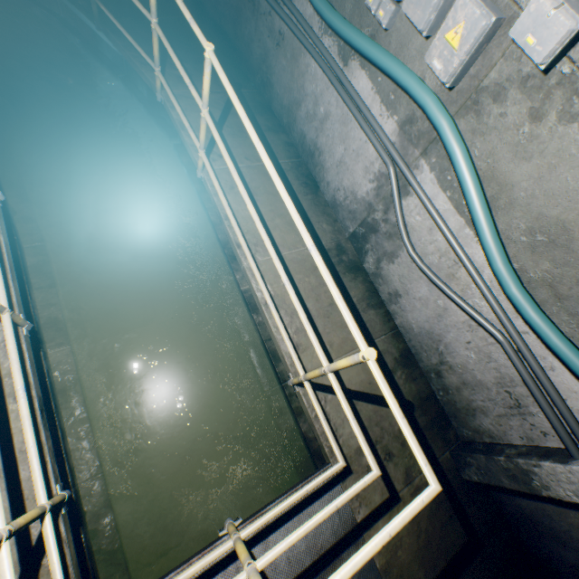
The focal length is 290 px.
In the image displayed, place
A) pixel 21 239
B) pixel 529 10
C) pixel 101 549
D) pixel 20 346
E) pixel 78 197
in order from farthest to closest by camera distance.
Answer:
pixel 78 197, pixel 21 239, pixel 101 549, pixel 20 346, pixel 529 10

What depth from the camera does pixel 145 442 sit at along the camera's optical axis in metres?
2.92

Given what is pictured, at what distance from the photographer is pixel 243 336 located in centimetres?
355

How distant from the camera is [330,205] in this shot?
12.1 feet

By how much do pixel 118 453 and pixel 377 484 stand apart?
2451 millimetres

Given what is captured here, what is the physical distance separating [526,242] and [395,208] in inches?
41.6

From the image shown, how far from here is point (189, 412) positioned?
315 centimetres

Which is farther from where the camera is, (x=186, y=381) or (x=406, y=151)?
(x=186, y=381)

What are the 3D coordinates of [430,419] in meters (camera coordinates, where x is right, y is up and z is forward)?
(1.43, -1.32, 2.95)

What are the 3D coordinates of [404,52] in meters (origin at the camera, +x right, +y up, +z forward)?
(0.92, 1.89, 2.30)

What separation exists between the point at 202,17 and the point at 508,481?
21.9 feet

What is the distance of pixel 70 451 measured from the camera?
8.47ft

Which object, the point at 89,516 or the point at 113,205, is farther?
the point at 113,205

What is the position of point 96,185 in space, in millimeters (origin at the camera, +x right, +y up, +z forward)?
(-2567, 1377, 3848)

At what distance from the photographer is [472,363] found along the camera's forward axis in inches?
103

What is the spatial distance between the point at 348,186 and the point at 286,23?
185cm

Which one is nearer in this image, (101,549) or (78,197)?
(101,549)

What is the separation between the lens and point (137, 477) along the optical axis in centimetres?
280

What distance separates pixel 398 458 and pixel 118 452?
268cm

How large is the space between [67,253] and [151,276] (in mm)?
946

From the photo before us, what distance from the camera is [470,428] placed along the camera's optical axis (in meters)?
2.83

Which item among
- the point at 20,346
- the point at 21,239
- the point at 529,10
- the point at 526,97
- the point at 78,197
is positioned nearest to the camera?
the point at 529,10

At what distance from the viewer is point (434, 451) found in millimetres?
2820
